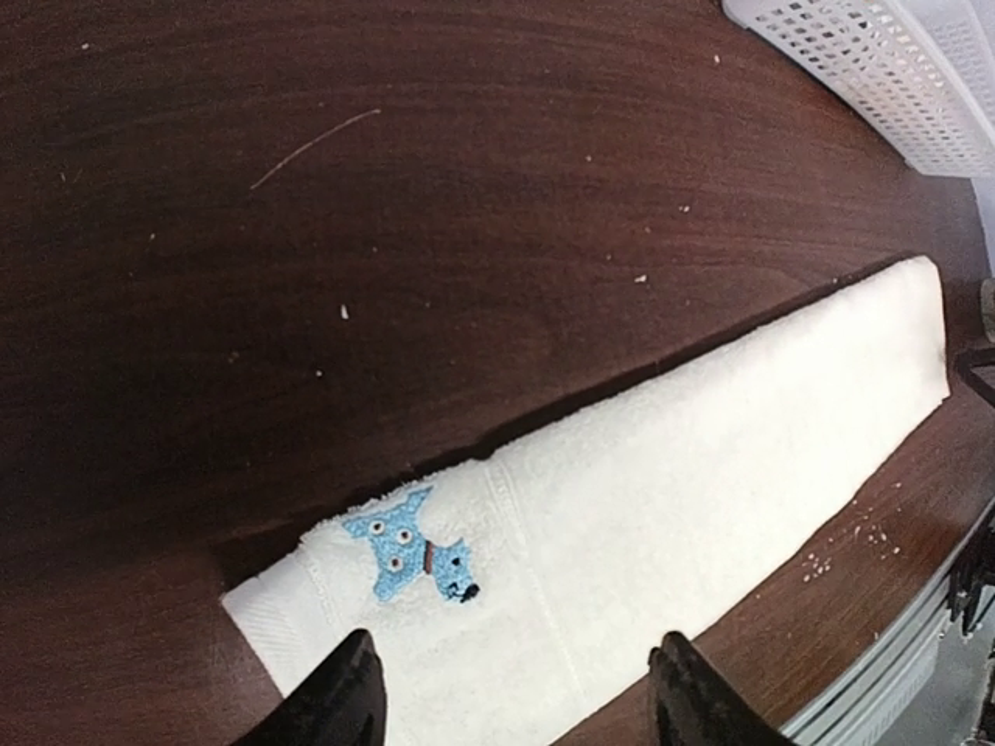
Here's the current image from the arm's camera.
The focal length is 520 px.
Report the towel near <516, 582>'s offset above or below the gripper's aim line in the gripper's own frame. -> Down: 5.1 centimeters.
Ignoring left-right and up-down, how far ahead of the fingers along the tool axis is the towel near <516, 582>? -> ~7.2 centimeters.
